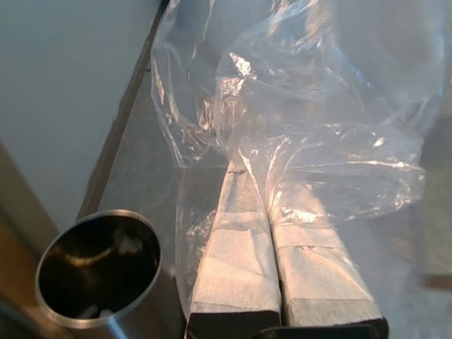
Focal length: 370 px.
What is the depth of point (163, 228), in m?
0.961
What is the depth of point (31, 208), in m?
0.634
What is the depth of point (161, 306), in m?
0.588
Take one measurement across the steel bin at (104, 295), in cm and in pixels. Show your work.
Real size: about 16.8 cm
Edge pixels: (49, 317), (164, 273)
Apparent size = sqrt((164 - 49)^2 + (317 - 273)^2) = 123 px
